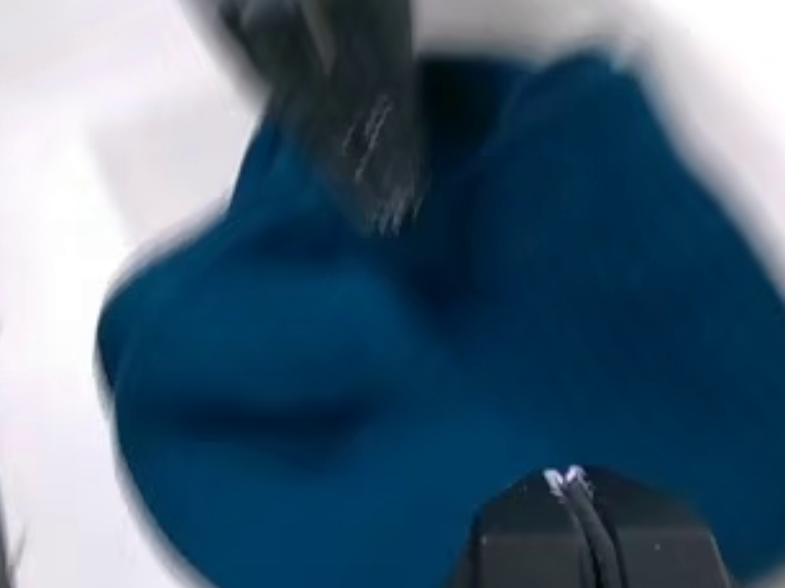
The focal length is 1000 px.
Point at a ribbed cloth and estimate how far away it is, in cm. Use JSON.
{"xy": [328, 389], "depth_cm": 14.7}
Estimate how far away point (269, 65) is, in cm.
13.3
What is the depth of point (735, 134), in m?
0.181
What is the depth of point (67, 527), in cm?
16.0
